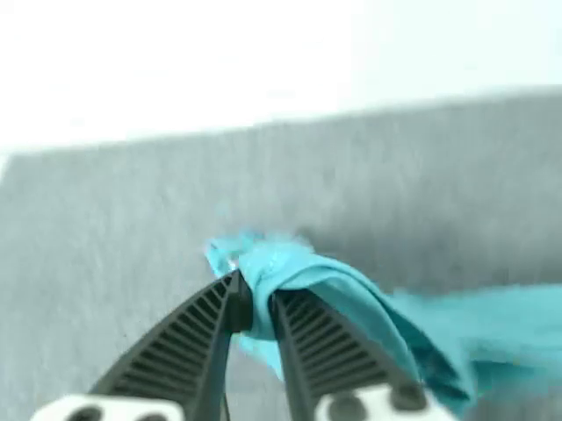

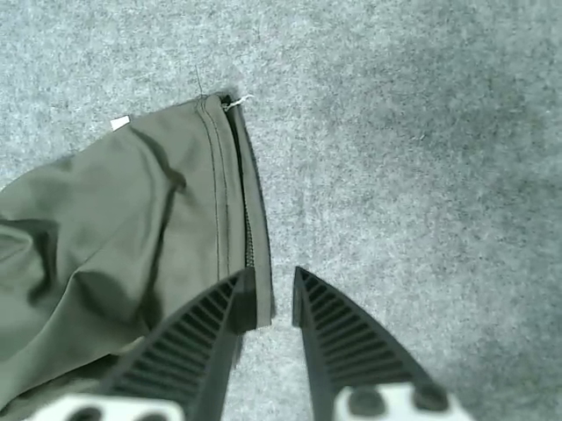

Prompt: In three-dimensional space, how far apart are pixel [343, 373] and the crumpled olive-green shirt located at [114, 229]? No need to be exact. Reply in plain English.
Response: Straight-line distance, pixel [343, 373] to the crumpled olive-green shirt located at [114, 229]: 22 cm.

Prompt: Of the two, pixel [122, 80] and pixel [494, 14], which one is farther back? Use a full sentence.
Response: Ranking pixel [122, 80] and pixel [494, 14] by depth, the farther comes out as pixel [122, 80].

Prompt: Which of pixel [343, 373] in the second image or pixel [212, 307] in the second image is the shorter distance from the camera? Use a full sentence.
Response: Comparing pixel [343, 373] in the second image and pixel [212, 307] in the second image, the smaller distance from the camera belongs to pixel [343, 373] in the second image.

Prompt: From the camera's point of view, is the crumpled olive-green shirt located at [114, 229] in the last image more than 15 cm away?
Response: Yep.

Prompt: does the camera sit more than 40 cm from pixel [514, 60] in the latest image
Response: Nope.

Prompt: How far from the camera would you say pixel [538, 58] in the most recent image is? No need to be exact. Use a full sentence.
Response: The distance from the camera to pixel [538, 58] in the most recent image is 23 cm.

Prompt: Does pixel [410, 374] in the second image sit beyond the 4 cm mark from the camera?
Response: Yep.

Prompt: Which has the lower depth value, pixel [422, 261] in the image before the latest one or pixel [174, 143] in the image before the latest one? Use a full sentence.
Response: Between pixel [174, 143] in the image before the latest one and pixel [422, 261] in the image before the latest one, the nearer to the camera turns out to be pixel [422, 261] in the image before the latest one.

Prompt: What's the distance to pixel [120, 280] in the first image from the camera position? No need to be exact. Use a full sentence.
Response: The distance between the lens and pixel [120, 280] in the first image is 42 cm.

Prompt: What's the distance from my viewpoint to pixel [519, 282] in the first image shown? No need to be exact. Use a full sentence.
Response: The depth at pixel [519, 282] in the first image shown is 34 cm.

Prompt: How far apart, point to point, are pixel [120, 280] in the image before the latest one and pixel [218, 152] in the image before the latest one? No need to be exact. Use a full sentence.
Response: The real-world distance between pixel [120, 280] in the image before the latest one and pixel [218, 152] in the image before the latest one is approximately 18 cm.

